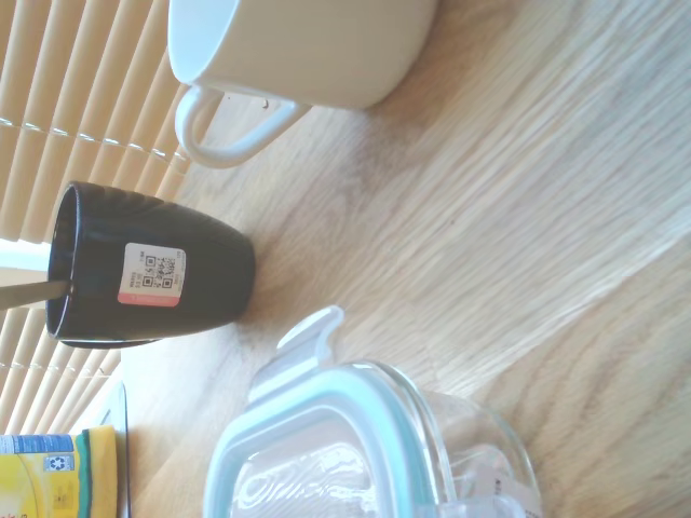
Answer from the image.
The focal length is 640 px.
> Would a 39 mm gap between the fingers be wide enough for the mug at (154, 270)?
No
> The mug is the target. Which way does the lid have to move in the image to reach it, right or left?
Left
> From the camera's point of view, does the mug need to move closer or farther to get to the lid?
Closer
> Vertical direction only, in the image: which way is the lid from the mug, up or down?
Down
